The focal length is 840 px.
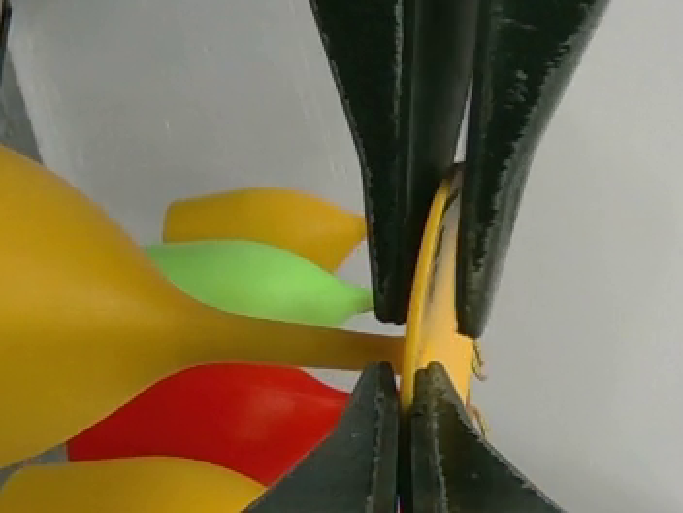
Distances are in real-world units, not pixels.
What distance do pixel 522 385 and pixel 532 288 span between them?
0.09 metres

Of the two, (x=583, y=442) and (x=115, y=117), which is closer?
(x=583, y=442)

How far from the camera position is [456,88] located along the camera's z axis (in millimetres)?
147

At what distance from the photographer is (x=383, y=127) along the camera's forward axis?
5.53 inches

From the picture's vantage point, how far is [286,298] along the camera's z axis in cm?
42.5

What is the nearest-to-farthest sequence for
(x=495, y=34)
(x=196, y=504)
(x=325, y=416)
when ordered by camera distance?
(x=495, y=34) → (x=196, y=504) → (x=325, y=416)

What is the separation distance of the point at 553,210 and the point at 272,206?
28.6cm

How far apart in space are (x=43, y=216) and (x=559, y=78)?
101 mm

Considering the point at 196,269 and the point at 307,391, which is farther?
the point at 196,269

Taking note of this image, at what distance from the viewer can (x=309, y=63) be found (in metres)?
0.72

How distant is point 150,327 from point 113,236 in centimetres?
2.2

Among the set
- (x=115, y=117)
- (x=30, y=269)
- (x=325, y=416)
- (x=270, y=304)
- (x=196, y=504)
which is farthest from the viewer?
(x=115, y=117)

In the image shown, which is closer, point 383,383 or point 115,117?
point 383,383

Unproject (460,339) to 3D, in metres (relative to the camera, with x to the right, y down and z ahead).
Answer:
(0.023, 0.016, 0.159)

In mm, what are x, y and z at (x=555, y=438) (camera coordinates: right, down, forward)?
(188, 159, 714)

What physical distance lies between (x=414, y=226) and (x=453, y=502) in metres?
0.07

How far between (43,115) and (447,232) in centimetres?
68.0

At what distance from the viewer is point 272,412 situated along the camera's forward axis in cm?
36.4

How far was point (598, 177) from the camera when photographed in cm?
68.1

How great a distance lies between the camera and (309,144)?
2.389 feet

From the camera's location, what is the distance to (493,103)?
132mm

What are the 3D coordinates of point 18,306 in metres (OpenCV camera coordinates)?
(-0.058, 0.009, 0.158)

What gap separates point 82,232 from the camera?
0.561 feet
